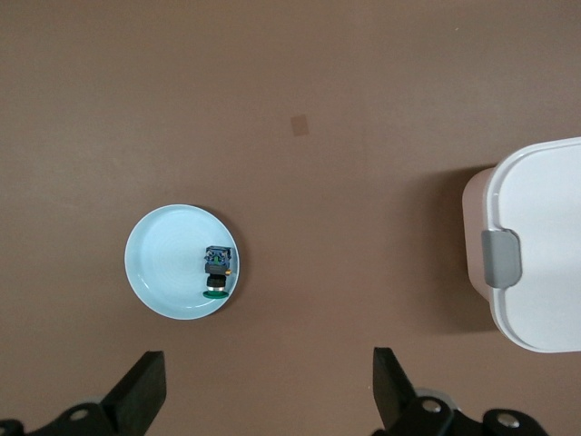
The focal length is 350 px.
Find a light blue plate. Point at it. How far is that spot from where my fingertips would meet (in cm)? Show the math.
Where the fingertips would meet: pixel (271, 355), depth: about 16.4 cm
Light blue plate: pixel (168, 242), depth: about 56.4 cm
Forward = object depth - fingertip depth = 56.4 - 16.4 = 40.0 cm
Right of the fingertips: about -19.1 cm
Down from the fingertips: about -2.8 cm
Distance = sqrt(forward^2 + right^2 + down^2) = sqrt(40.0^2 + (-19.1)^2 + (-2.8)^2) = 44.4 cm
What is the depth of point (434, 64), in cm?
51.0
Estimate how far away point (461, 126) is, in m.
0.517
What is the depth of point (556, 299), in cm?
38.2
